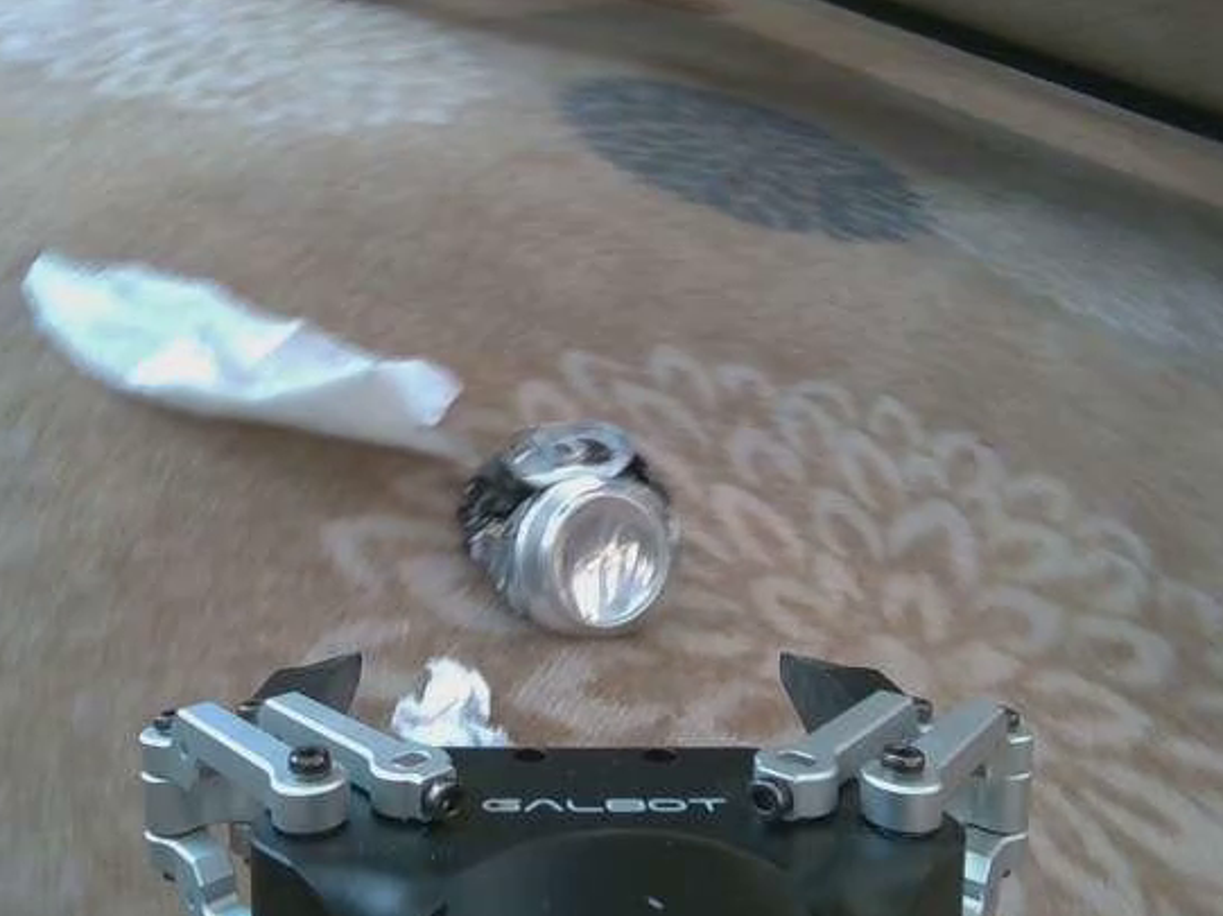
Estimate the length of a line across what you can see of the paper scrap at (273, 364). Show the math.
True size ≈ 18.8 cm
Edges: (29, 303), (450, 409)
Size in pixels = √((450 − 29)² + (409 − 303)²) = 434 px
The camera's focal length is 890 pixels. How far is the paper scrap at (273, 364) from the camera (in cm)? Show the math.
Distance from the camera = focal length × true size / size in pixels = 890 × 18.8 / 434 = 38.6 cm
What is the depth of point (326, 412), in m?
0.340
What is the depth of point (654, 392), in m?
0.477
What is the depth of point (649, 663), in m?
0.329
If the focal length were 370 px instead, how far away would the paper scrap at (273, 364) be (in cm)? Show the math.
Distance from the camera = focal length × true size / size in pixels = 370 × 18.8 / 434 = 16.0 cm
